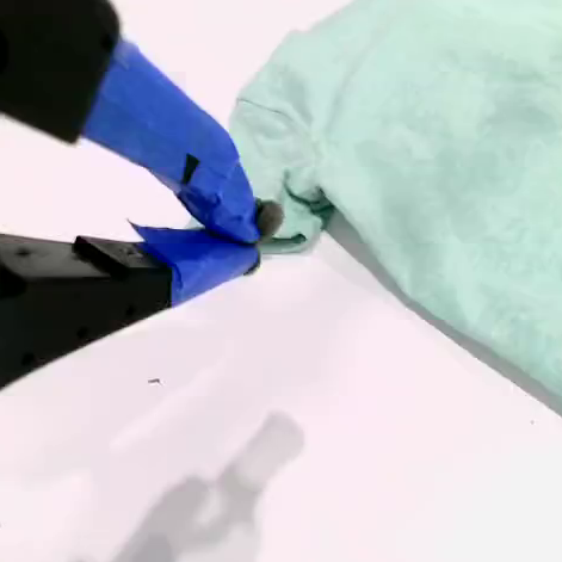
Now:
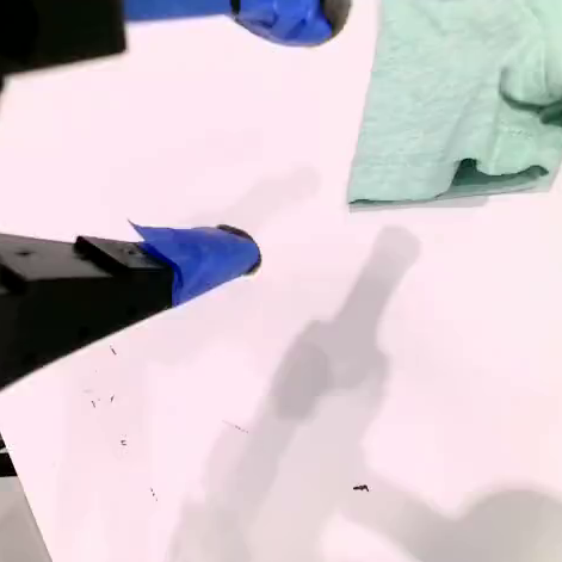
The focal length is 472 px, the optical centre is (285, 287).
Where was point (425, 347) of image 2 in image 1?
[236, 287]
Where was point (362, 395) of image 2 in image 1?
[189, 316]
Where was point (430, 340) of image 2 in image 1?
[240, 283]
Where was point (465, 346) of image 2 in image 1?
[258, 287]
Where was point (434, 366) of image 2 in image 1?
[238, 299]
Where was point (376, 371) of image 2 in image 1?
[203, 301]
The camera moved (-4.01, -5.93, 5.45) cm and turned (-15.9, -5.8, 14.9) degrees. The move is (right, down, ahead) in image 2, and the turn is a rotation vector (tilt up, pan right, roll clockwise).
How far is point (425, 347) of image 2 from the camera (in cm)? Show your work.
Match in image 1: (236, 287)
Lens distortion: small
Without the rotation = (236, 287) rotated by (15.9, 5.8, -14.9) degrees = (267, 161)
Parallax in y = 161 - 347 = -186 px
Pixels from centre = 161 - 287 = -126 px
Depth = (focal length × move down - pixels from centre × move ahead) / parallax = (472 × (-5.93) - (-126) × 5.45) / (-186) = (-2798.96 - (-686.7)) / (-186) = -2112.26 / (-186) = 11.4 cm
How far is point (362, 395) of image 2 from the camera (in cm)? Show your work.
Match in image 1: (189, 316)
Lens distortion: small
Without the rotation = (189, 316) rotated by (15.9, 5.8, -14.9) degrees = (230, 203)
Parallax in y = 203 - 395 = -192 px
Pixels from centre = 203 - 287 = -84 px
Depth = (focal length × move down - pixels from centre × move ahead) / parallax = (472 × (-5.93) - (-84) × 5.45) / (-192) = (-2798.96 - (-457.8)) / (-192) = -2341.16 / (-192) = 12.2 cm
